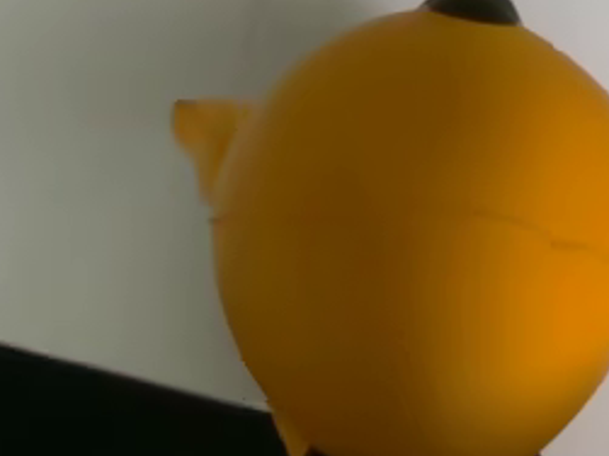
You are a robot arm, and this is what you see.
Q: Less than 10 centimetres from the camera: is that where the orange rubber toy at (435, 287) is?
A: Yes.
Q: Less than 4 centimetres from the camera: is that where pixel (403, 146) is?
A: No.
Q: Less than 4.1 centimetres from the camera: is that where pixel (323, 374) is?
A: No.
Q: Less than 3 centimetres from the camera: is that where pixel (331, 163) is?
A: No.
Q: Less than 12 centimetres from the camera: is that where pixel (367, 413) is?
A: Yes.
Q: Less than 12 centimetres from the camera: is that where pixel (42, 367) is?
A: No.
